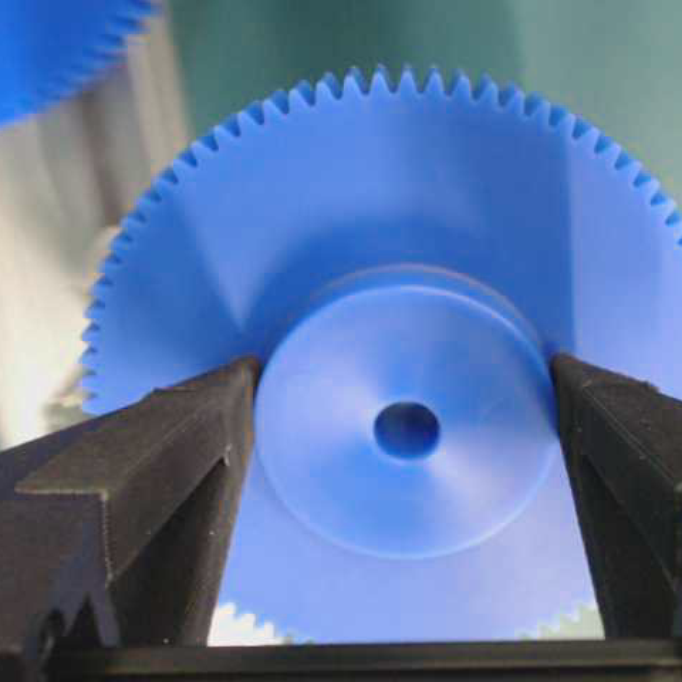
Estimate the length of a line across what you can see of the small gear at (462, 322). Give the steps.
Physical size ≈ 8.7 cm
Endpoints: (249, 473), (656, 186)
Size in pixels = √((656 - 249)² + (473 - 186)²) = 498 px
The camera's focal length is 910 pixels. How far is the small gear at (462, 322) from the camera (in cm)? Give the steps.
Depth = focal length × physical size / size in pixels = 910 × 8.7 / 498 = 15.9 cm
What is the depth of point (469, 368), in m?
0.149
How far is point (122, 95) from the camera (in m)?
0.223
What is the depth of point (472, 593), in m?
0.171
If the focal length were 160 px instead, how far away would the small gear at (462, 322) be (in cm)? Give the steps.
Depth = focal length × physical size / size in pixels = 160 × 8.7 / 498 = 2.8 cm
